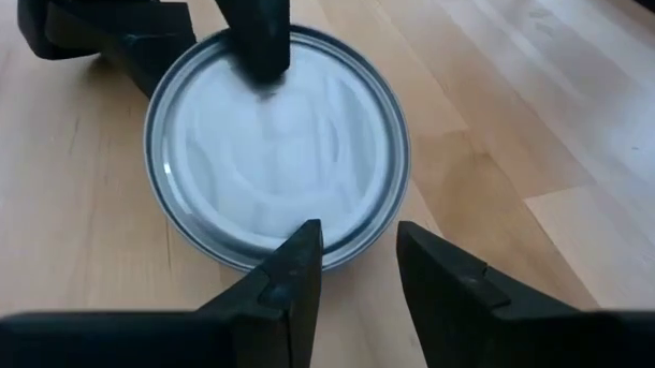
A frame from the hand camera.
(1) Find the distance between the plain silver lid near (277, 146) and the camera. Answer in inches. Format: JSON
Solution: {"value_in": 4.8}
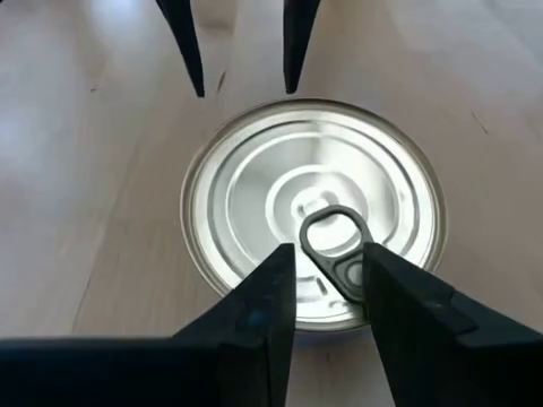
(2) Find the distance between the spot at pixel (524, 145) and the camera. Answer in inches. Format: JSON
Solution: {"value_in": 7.7}
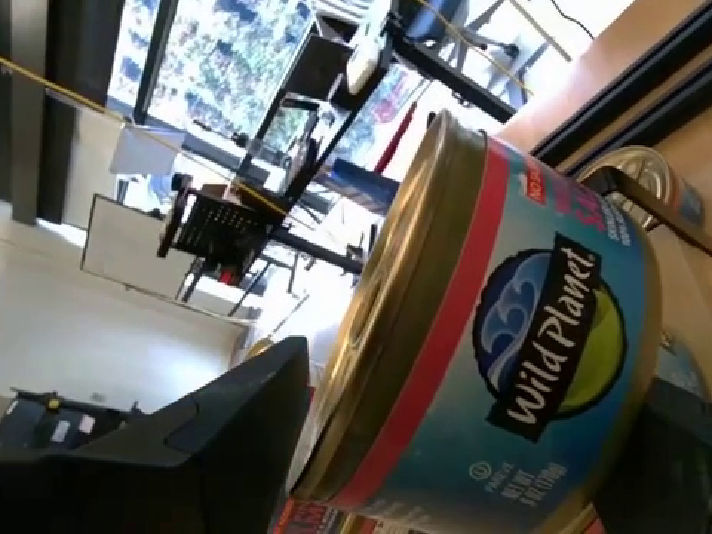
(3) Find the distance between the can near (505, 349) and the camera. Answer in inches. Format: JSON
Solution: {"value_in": 2.7}
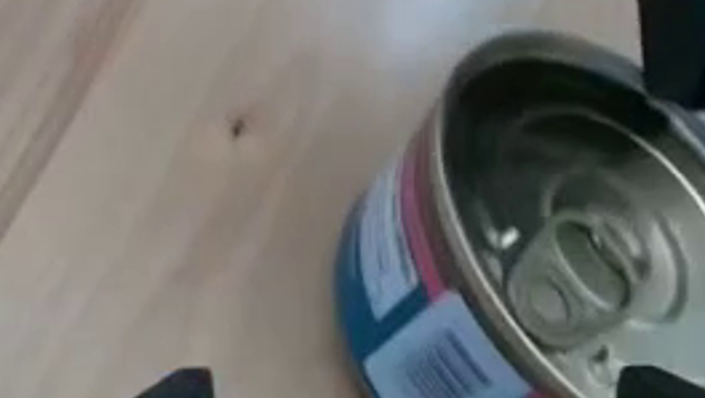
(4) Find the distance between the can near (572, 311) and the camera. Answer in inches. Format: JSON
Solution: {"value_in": 5.9}
